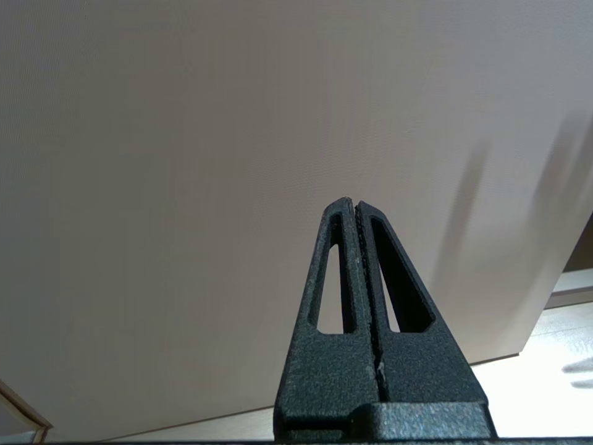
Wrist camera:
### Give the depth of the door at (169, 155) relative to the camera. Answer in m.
0.440

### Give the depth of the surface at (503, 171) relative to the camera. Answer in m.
0.513

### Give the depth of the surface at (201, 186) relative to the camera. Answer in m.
0.469

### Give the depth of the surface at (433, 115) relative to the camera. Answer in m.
0.447

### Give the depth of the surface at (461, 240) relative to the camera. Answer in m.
0.585

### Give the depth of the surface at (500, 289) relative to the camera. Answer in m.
0.680

